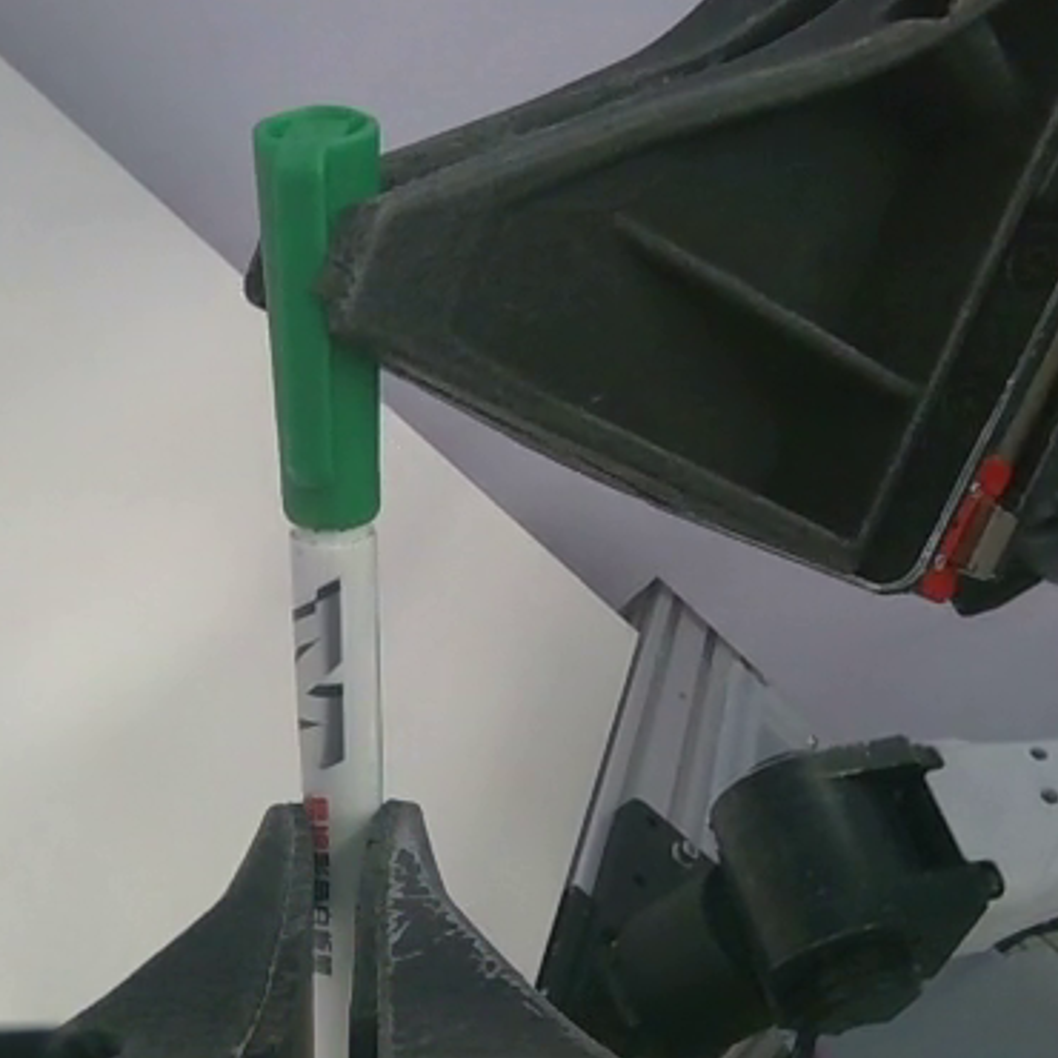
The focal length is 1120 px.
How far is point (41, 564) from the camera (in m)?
0.41
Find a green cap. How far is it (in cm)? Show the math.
Location: (318, 152)
Endpoints: (317, 107), (317, 530)
Size in pixels = 530 − 107 = 423 px
Real size ≈ 4.3 cm
Depth = focal length × real size ÷ size in pixels = 1120 × 4.3 ÷ 423 = 11.4 cm
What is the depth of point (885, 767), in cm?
38.7
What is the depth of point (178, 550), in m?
0.46
